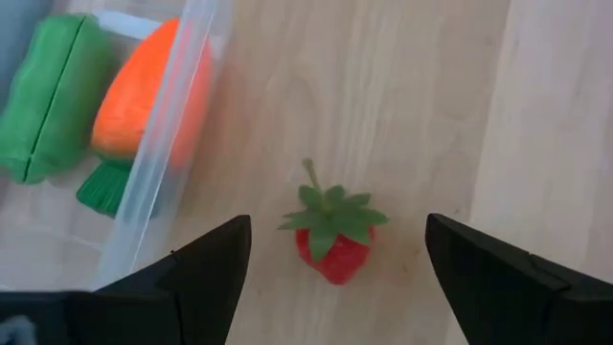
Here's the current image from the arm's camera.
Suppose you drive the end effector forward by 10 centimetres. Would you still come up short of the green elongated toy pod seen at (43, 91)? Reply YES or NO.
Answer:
NO
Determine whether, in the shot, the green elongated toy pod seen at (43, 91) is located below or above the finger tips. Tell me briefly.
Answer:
The green elongated toy pod seen at (43, 91) appears above the finger tips in the shot.
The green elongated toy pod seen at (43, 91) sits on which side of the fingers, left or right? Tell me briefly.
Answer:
Left, that's it.
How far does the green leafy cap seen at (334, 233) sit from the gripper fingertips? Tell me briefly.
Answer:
0.6 centimetres, roughly.
